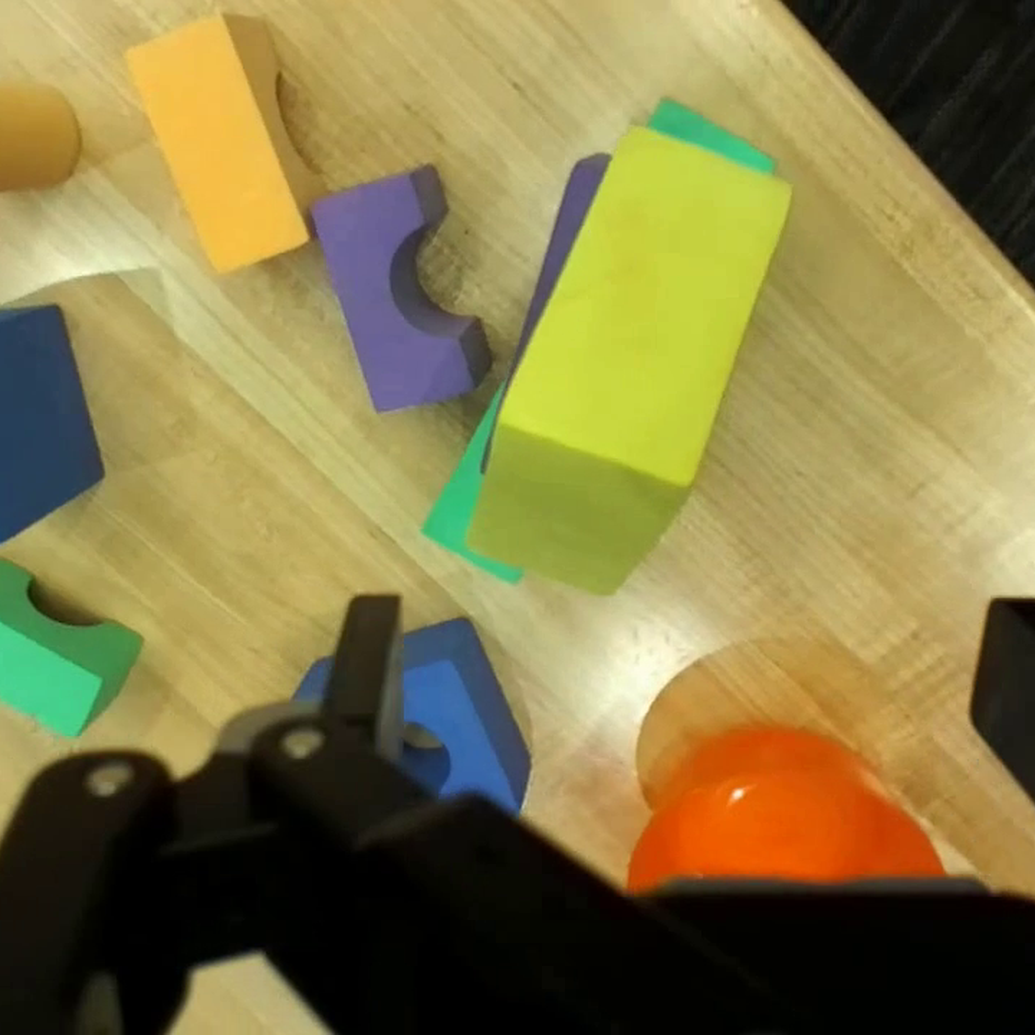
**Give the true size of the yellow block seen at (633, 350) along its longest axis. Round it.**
4 inches

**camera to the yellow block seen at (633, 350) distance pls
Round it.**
8 inches

